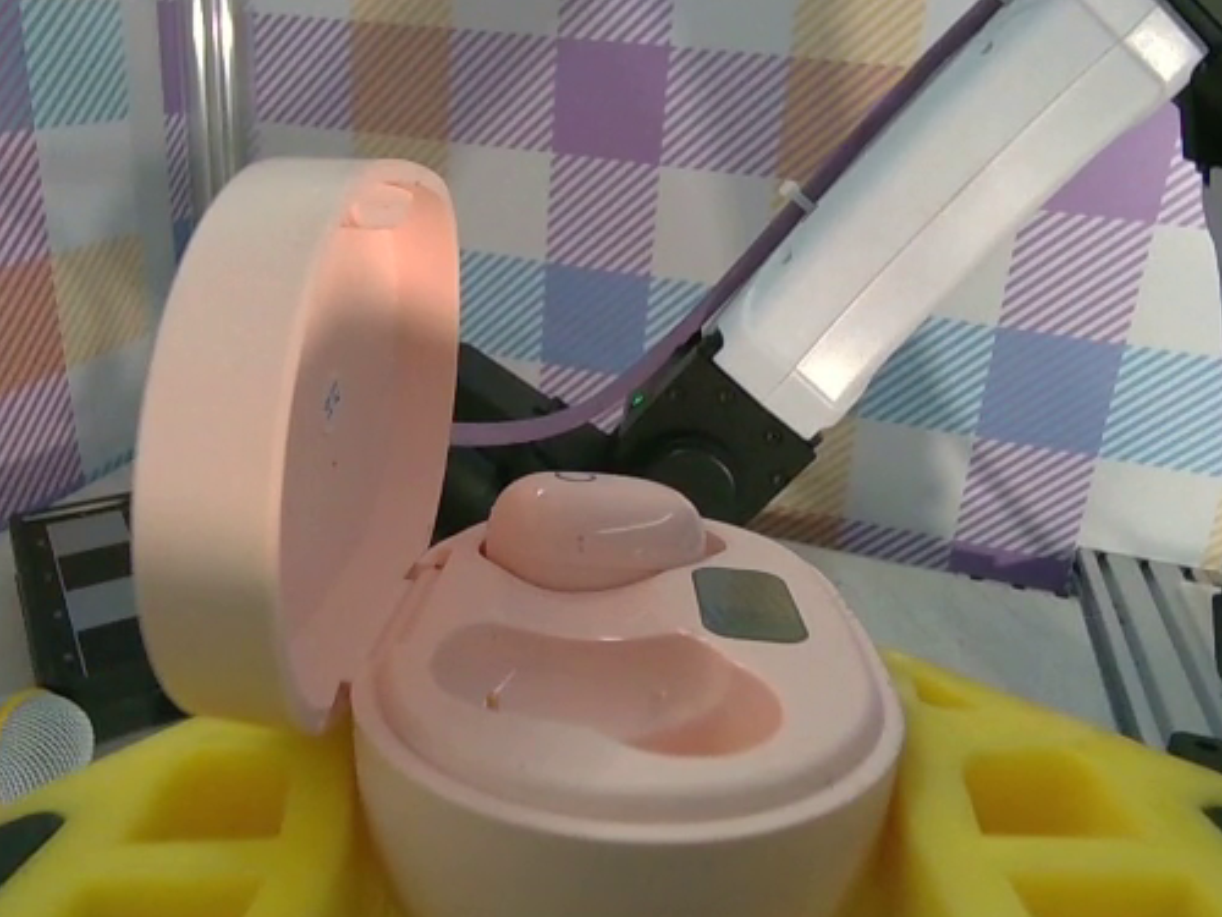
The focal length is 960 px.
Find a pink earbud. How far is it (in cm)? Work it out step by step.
Pixel: (565, 529)
Endpoints: (487, 531), (705, 531)
Size in pixels = 705 - 487 = 218 px
Physical size: about 2.0 cm
Depth = focal length * physical size / size in pixels = 960 * 2.0 / 218 = 8.8 cm
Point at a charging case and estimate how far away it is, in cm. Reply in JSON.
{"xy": [717, 722], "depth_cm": 6.3}
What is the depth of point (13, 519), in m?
0.577
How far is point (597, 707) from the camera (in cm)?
6.4
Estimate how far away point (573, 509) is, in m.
0.086
